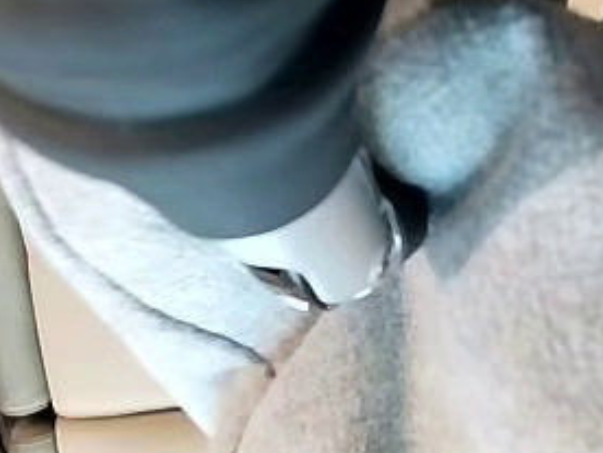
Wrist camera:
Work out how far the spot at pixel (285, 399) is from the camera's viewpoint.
13.6 centimeters

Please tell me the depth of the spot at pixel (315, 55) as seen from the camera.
7.0 centimeters

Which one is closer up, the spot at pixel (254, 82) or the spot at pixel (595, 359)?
The spot at pixel (254, 82)

